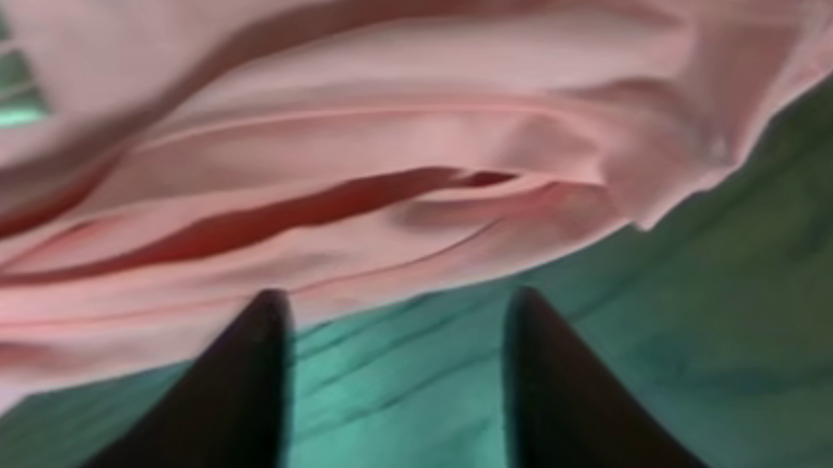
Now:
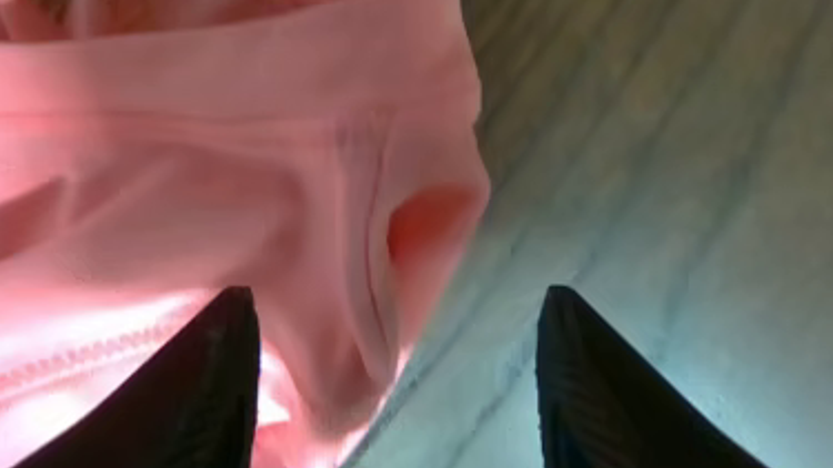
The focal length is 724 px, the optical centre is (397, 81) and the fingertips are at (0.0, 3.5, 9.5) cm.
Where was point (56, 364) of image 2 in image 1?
[470, 99]
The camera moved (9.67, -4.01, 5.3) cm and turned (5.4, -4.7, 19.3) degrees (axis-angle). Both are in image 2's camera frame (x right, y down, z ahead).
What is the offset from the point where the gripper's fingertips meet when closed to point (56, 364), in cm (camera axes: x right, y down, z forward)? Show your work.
Same point in image 1: (470, 99)
Lens distortion: small
Corrected for the turn = (470, 99) rotated by (-5.4, 4.7, -19.3) degrees = (543, 131)
Disparity in x = 543 - 56 = 487 px
Pixels from centre = 543 - 397 = 146 px
Depth = (focal length * move right - pixels from centre * move ahead) / disparity = (724 * 9.67 - 146 * 5.3) / 487 = (7001.08 - 773.8) / 487 = 6227.28 / 487 = 12.8 cm
Right of the camera = (x - centre x) * depth / focal length = (56 - 397) * 12.8 / 724 = -6.0 cm
Down from the camera = (y - centre y) * depth / focal length = (364 - 81) * 12.8 / 724 = 5.0 cm
From the fingertips = (right, down, depth) - fingertips = (-6.0, 5.0, 12.8) - (0.0, 3.5, 9.5) = (-6.0, 1.5, 3.3) cm
Between the fingers? no
